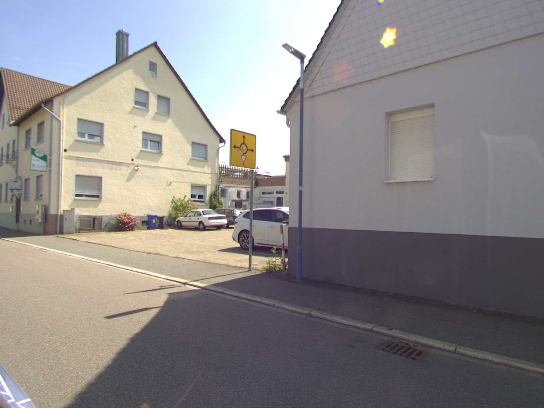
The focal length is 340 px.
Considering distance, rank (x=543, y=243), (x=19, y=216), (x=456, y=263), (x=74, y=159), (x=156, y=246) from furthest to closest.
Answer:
(x=19, y=216), (x=74, y=159), (x=156, y=246), (x=456, y=263), (x=543, y=243)

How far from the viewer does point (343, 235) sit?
22.6ft

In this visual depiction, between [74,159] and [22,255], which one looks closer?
[22,255]

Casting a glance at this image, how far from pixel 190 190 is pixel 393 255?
76.6ft

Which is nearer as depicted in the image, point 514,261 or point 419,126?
point 514,261

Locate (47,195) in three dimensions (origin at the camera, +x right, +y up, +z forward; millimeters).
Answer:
(-13836, 501, 20603)

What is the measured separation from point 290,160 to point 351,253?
2503 mm

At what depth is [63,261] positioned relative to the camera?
1010 cm

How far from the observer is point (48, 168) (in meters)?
20.3

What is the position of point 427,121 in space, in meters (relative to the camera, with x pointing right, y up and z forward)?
(2.75, 1.42, 6.07)

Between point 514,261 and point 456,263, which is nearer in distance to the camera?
point 514,261

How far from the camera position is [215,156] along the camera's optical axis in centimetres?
2970

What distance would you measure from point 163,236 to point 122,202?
6540 mm

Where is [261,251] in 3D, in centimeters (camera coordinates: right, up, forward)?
(-38, -168, 1240)

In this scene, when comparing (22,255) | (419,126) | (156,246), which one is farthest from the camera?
(156,246)

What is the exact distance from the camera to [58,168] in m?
20.5

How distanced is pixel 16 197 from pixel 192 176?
13.6 m

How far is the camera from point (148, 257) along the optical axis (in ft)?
36.2

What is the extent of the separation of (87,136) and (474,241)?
76.1 ft

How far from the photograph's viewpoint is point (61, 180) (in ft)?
67.7

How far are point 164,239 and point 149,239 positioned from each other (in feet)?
2.47

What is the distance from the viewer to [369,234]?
21.4 feet

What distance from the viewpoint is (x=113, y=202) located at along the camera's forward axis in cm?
2300
